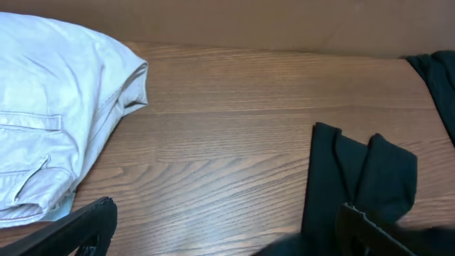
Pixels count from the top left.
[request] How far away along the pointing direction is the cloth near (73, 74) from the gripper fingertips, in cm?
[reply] 21.5 cm.
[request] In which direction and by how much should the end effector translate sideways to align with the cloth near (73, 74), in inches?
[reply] 7.6 in left.
